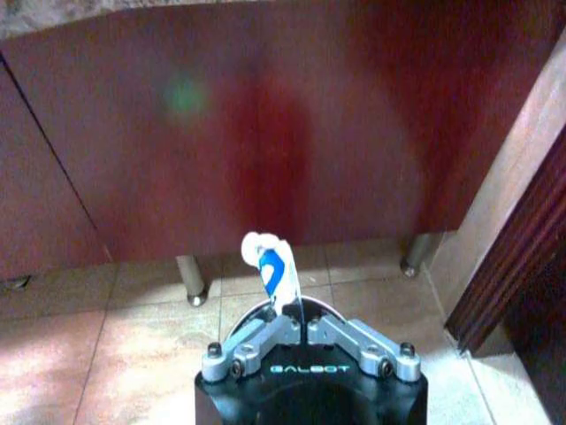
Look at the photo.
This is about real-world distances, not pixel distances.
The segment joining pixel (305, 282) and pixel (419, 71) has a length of 18 inches.
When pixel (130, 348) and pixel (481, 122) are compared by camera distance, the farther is pixel (130, 348).
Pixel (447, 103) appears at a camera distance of 17 inches.
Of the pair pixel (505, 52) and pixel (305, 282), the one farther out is pixel (305, 282).
